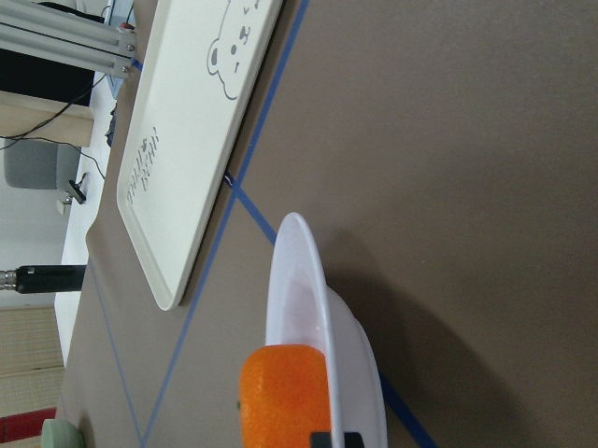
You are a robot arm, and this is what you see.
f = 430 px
What depth would a depth sensor at the camera report for the spot at pixel (266, 36)? Approximately 36.1 centimeters
The spot at pixel (545, 104) is it farther from camera than the spot at pixel (114, 235)? Answer yes or no. No
Is the spot at pixel (433, 89) at less than 41 centimeters from the camera? Answer yes or no. Yes
What is the range offset of the spot at pixel (195, 109) behind the spot at pixel (507, 17)? Approximately 27.3 centimeters
what is distance of the spot at pixel (295, 348) to the camera Approximately 21.5 centimeters
In the actual world, the spot at pixel (266, 36) is how far from the spot at pixel (545, 104)? Approximately 24.1 centimeters
